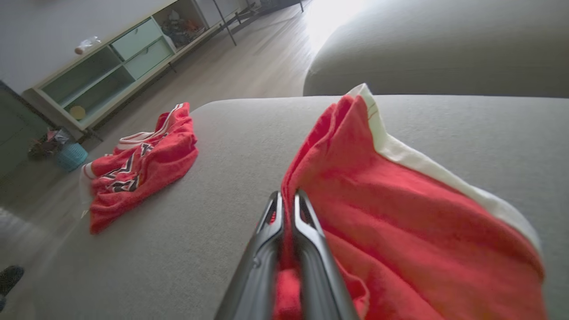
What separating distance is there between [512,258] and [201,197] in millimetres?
282

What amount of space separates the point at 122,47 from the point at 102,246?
190.6 cm

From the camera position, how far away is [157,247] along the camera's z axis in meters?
0.248

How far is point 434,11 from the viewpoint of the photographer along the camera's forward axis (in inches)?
17.06

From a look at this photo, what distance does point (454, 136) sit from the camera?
0.207m

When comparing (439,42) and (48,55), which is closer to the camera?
(439,42)

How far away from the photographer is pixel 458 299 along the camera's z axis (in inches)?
4.73

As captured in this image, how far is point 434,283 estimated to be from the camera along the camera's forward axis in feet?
0.414

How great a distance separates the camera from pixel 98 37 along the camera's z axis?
1.705 metres

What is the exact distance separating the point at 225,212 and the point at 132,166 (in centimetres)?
22.3

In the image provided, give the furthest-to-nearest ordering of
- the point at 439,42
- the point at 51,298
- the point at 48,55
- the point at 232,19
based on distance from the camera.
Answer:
the point at 232,19, the point at 48,55, the point at 439,42, the point at 51,298

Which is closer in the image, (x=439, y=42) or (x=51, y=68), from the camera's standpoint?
(x=439, y=42)

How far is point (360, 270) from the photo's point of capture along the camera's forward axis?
0.129 meters

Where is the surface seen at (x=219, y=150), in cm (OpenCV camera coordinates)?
(-9.6, -1.5, 33.0)

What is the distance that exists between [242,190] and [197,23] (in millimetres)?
2423

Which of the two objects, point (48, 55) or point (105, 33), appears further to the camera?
point (105, 33)

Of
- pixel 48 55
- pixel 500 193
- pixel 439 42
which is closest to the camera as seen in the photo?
pixel 500 193

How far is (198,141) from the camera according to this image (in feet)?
1.226

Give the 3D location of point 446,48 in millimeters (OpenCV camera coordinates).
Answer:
(273, -188, 361)

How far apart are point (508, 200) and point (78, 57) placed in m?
2.216

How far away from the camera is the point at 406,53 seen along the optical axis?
39.5 cm

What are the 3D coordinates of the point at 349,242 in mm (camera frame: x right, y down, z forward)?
(42, 54, 144)

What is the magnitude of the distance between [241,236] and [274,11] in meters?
2.707
